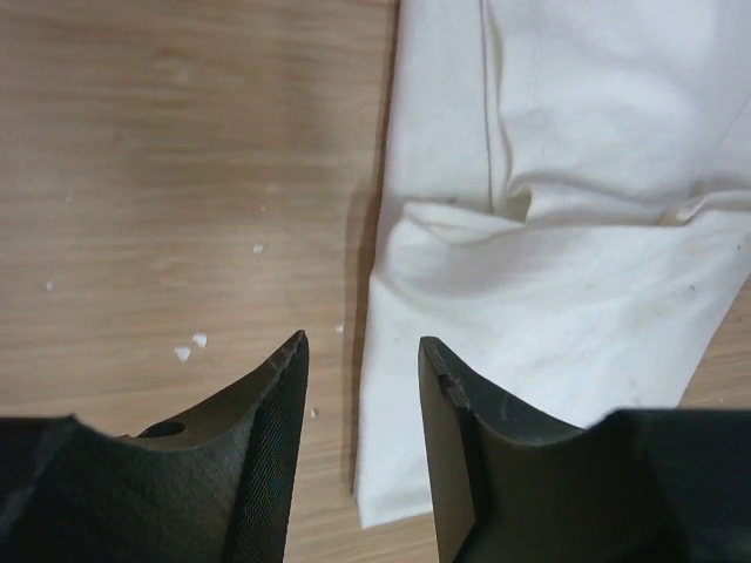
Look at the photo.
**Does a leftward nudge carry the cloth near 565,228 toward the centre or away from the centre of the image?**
toward the centre

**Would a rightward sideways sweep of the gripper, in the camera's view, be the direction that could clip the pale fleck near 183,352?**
no

